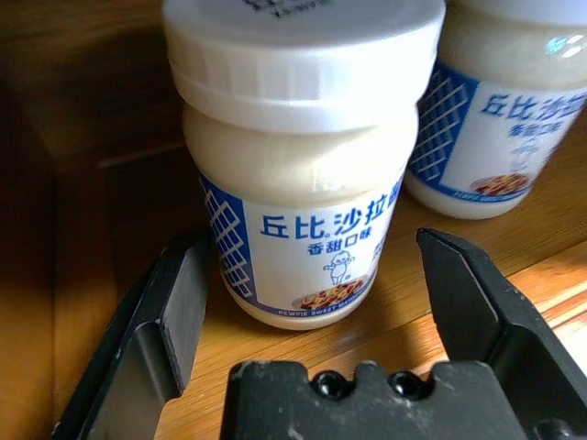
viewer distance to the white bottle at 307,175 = 7.3 centimeters
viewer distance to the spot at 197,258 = 9.6 centimeters
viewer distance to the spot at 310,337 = 12.3 centimeters
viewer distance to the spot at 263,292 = 10.4 centimeters
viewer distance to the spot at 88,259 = 14.6 centimeters
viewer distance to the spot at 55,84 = 15.5 centimeters
